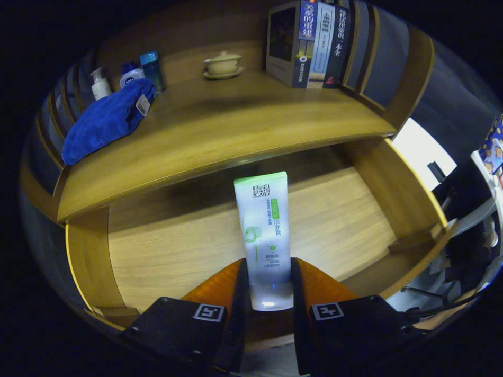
Is the white tube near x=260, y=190 less than 20 millimetres wide?
no
The saucer near x=230, y=74 needs to end up where the white tube near x=260, y=190 is; how far left/right, up/down and forward/back should it go by the camera's axes? Roughly is fine.
80 millimetres right, 289 millimetres down, 148 millimetres back
